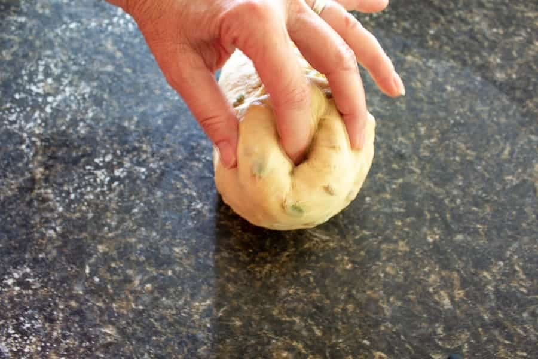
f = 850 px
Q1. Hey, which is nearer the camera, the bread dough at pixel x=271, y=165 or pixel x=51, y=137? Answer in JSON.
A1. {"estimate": "bread dough at pixel x=271, y=165"}

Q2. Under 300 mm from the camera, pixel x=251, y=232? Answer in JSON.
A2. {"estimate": false}

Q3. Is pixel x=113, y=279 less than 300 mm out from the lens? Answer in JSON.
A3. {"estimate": false}

